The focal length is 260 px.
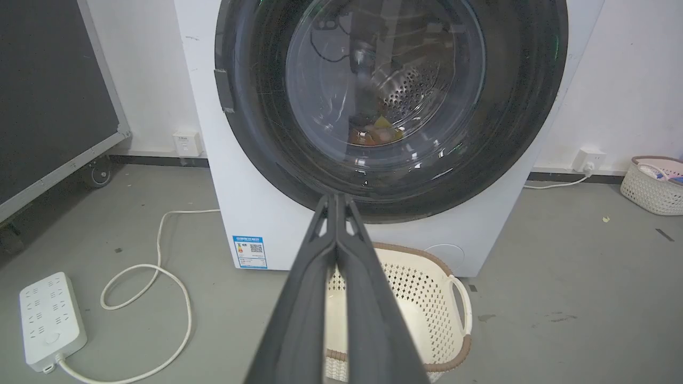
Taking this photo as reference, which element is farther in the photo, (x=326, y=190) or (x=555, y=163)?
(x=555, y=163)

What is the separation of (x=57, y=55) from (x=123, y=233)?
56.7 cm

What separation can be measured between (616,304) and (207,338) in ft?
3.236

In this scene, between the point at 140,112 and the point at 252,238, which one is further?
the point at 140,112

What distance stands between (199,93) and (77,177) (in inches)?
37.08

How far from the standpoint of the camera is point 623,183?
105.4 cm

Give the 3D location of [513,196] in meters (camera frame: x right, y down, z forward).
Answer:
(0.344, 0.020, 0.512)

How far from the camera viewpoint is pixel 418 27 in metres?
0.380

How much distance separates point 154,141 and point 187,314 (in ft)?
2.707

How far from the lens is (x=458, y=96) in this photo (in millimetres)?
431

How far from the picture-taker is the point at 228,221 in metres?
0.560

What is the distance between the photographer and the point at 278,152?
43.6 centimetres

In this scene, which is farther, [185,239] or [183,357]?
[185,239]

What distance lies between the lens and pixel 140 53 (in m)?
0.889

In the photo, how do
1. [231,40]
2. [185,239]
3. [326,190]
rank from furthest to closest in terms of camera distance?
[185,239]
[326,190]
[231,40]

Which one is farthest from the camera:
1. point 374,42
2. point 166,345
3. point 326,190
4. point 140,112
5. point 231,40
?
point 140,112

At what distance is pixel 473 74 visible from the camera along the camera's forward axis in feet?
1.336

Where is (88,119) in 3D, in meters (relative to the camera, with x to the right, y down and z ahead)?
(-0.862, -0.230, 0.850)

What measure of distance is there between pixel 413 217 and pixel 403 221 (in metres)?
0.019

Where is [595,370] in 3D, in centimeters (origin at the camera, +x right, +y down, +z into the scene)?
(52.5, 38.0, 49.5)

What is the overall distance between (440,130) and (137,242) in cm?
86.9

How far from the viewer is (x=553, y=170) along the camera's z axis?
1.087 metres

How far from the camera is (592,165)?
40.92 inches
